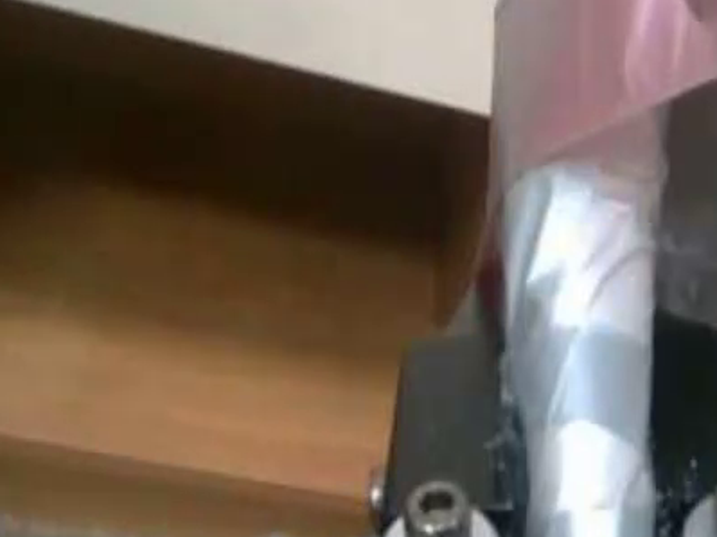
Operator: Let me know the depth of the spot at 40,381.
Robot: About 0.569 m.
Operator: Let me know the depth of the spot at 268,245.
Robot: About 0.678 m.
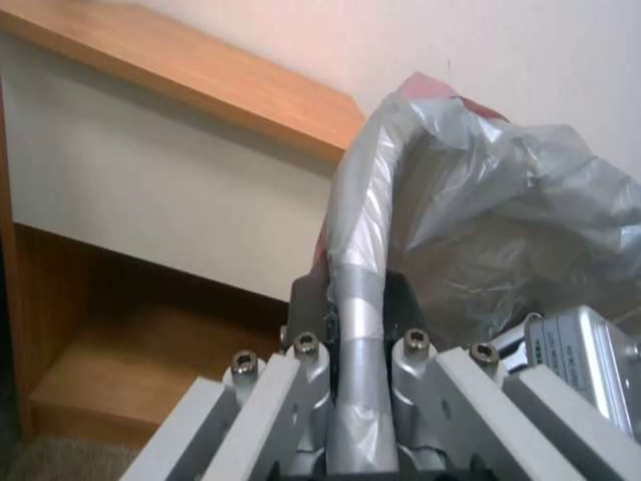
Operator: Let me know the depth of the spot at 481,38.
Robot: About 0.634 m.
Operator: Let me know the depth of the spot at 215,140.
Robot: About 0.341 m.
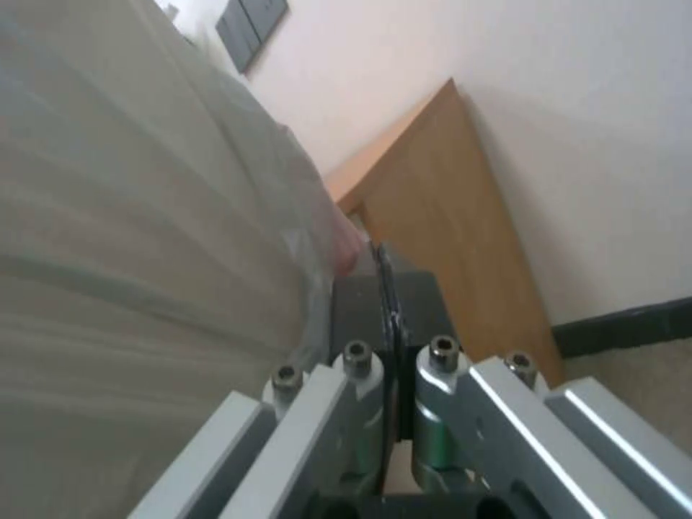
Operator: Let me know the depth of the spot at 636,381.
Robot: About 0.540 m.
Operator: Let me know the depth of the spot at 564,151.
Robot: About 0.530 m.
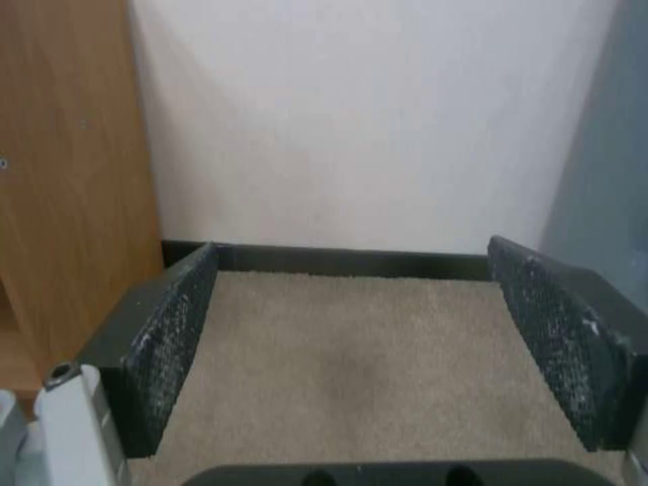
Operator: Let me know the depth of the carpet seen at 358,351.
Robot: About 0.630 m.
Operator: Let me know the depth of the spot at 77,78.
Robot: About 0.444 m.
